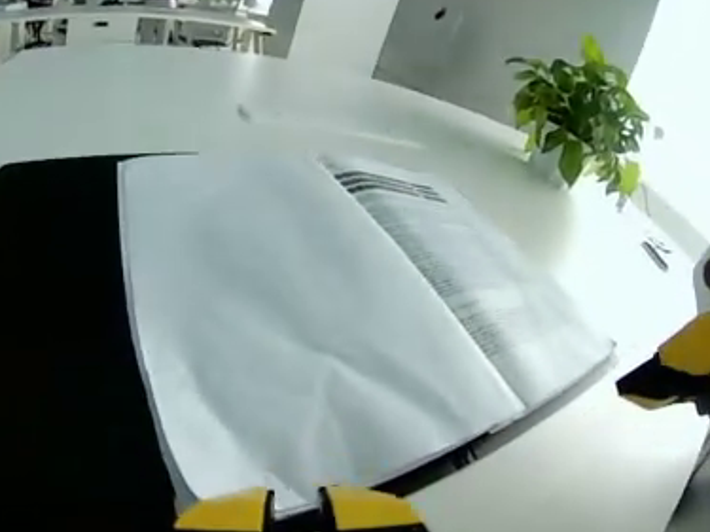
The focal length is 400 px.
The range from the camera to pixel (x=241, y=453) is 140 mm.
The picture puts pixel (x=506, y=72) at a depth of 2556 mm.
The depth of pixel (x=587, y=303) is 382 mm.
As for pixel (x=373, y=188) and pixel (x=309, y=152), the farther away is pixel (x=309, y=152).
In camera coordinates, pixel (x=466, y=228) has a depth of 380 mm.
